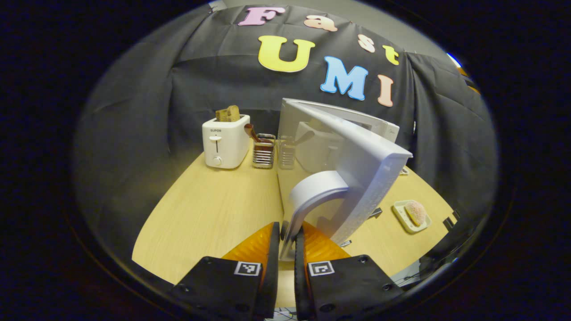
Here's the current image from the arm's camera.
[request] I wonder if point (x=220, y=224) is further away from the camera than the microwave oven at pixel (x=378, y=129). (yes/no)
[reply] no
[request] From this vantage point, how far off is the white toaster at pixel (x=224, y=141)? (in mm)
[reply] roughly 423 mm
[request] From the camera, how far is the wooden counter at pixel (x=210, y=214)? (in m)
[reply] roughly 0.289 m
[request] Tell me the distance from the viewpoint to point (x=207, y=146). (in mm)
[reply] roughly 422 mm
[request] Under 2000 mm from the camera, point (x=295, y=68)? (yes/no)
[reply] yes
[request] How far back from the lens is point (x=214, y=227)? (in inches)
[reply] roughly 10.1 in
